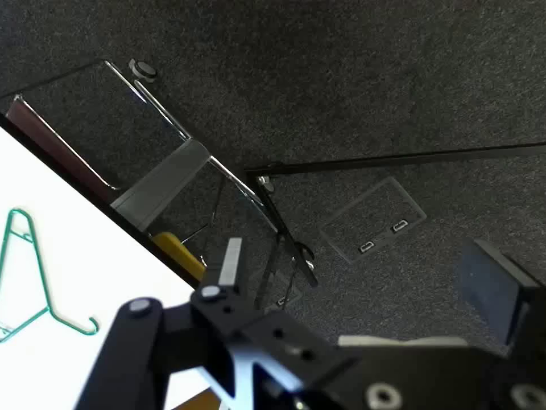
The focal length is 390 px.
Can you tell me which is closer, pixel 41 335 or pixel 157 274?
pixel 157 274

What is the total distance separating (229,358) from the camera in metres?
0.10

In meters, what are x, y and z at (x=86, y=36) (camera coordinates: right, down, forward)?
(-0.625, -0.565, 1.306)

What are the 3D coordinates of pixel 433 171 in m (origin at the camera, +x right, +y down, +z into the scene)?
(0.542, -0.114, 1.310)

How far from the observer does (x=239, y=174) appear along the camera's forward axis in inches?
54.91

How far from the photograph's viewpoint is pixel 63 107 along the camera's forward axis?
144.8 centimetres

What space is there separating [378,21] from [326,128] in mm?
353

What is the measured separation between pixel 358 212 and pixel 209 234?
600 mm

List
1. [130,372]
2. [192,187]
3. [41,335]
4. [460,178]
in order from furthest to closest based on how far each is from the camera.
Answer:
1. [192,187]
2. [460,178]
3. [41,335]
4. [130,372]

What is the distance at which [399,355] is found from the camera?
0.09 metres

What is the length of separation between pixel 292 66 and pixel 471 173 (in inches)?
27.09

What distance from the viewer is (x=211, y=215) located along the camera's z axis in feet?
5.03

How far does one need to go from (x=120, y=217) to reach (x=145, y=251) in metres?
0.07

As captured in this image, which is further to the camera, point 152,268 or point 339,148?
point 339,148

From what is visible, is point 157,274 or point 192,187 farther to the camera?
point 192,187

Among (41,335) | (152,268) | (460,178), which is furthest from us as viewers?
(460,178)

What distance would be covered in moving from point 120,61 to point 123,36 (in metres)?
0.08

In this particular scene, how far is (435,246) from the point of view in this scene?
1441mm

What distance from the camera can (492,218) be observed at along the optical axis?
1350 millimetres

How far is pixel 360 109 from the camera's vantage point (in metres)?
1.26

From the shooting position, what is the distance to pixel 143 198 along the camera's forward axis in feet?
2.94

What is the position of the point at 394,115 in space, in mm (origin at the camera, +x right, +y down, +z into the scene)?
(391, -287, 1251)

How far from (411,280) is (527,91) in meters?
0.76
